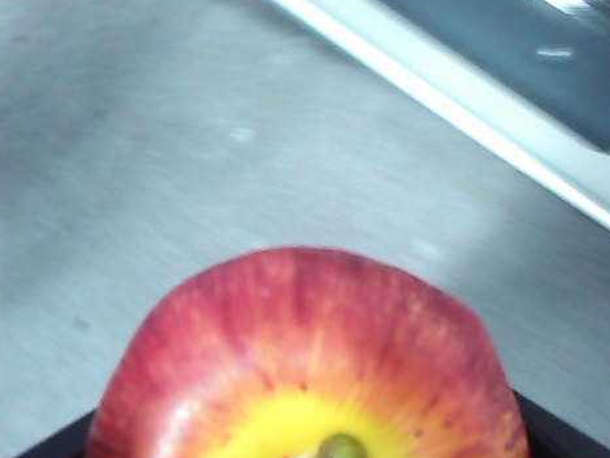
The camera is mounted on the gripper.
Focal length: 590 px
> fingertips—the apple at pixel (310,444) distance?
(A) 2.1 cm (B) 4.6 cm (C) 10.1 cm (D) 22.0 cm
B
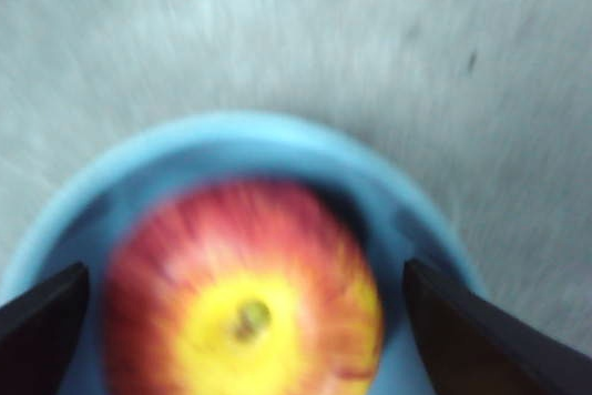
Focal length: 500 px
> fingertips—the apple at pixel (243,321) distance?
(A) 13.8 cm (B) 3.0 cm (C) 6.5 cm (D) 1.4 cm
D
